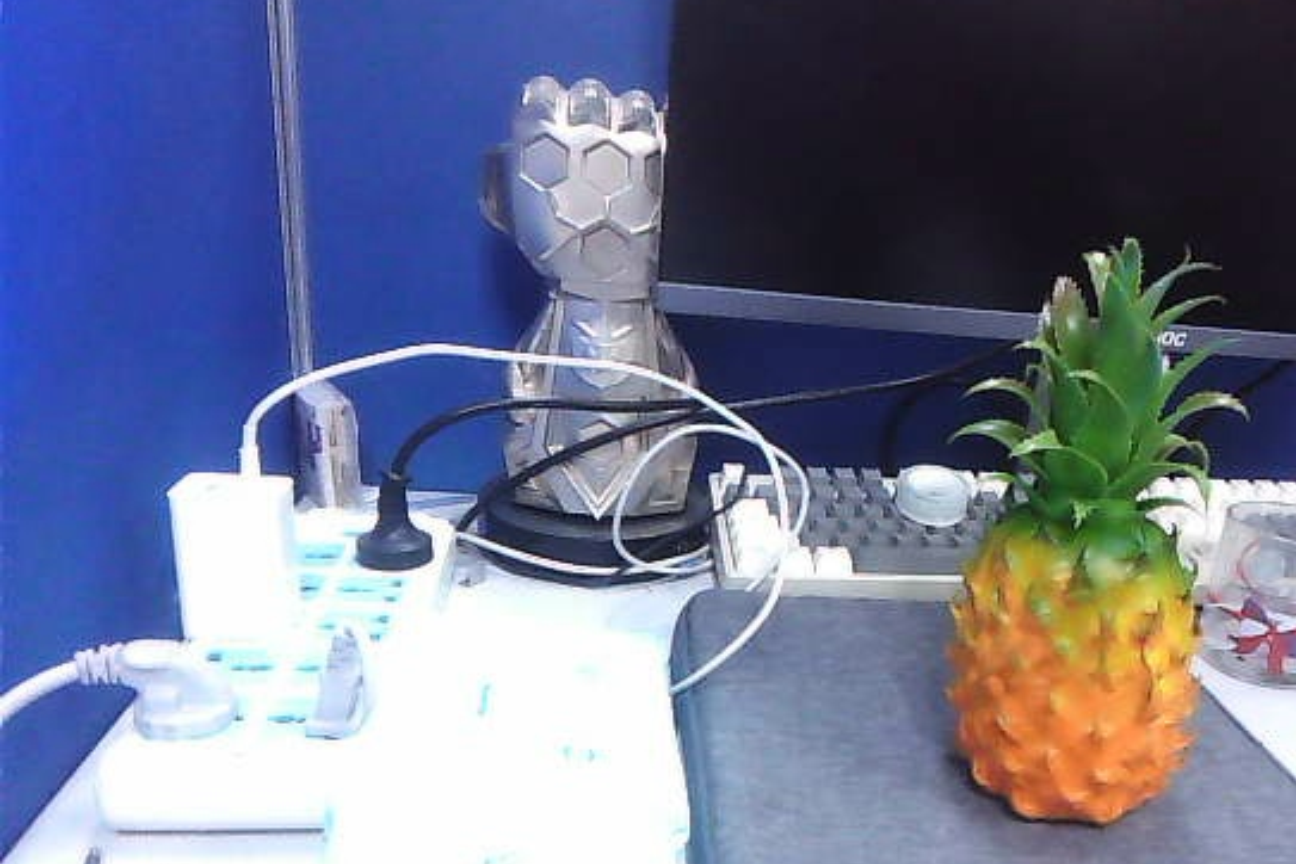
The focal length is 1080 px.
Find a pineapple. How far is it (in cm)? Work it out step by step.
Pixel: (1075, 690)
Edge pixels: (1035, 816), (1130, 239)
Apparent size = √((1130 − 1035)² + (816 − 239)²) = 585 px
Actual size ≈ 22.7 cm
Depth = focal length × actual size / apparent size = 1080 × 22.7 / 585 = 41.9 cm
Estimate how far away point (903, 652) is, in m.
0.56
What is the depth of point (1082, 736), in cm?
42.2
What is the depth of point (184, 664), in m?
0.41
